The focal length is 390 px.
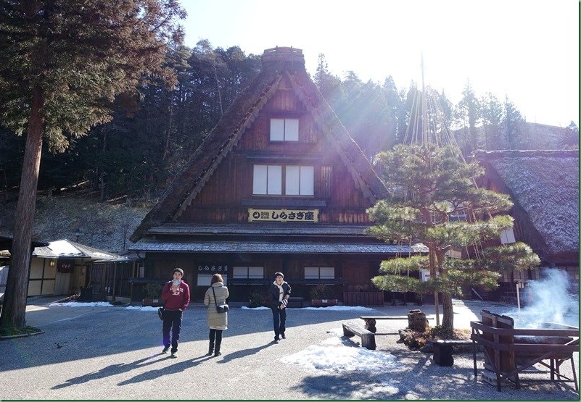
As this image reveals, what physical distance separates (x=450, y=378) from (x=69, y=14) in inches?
445

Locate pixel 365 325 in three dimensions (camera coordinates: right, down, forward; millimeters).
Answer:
(1824, 3016, 9470)

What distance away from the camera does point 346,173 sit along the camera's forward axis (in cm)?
1822

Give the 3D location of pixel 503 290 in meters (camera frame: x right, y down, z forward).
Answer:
(10.44, 4.38, 19.24)

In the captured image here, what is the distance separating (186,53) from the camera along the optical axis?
120 feet

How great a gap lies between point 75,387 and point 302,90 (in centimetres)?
1612

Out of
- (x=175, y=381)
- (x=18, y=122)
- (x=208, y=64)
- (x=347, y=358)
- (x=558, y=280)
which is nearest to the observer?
(x=175, y=381)

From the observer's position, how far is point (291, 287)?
1664 centimetres

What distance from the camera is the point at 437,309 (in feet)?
28.5

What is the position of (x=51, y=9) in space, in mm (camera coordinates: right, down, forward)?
(-5932, -4761, 9738)

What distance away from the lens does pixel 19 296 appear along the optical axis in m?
9.99

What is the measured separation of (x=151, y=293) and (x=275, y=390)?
39.1ft

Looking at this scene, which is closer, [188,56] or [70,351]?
[70,351]

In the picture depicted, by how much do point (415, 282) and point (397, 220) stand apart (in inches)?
56.9

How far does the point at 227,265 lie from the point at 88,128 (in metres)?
7.66

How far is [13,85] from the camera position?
10.1m

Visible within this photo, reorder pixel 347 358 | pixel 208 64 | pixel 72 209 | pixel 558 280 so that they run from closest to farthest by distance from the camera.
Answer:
1. pixel 347 358
2. pixel 558 280
3. pixel 72 209
4. pixel 208 64

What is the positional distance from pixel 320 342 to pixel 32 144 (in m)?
9.12

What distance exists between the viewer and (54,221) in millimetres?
31173

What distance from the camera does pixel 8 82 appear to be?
10.1 meters

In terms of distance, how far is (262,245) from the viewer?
16.6 m

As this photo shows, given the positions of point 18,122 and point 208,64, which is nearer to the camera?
point 18,122

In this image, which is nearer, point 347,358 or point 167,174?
point 347,358
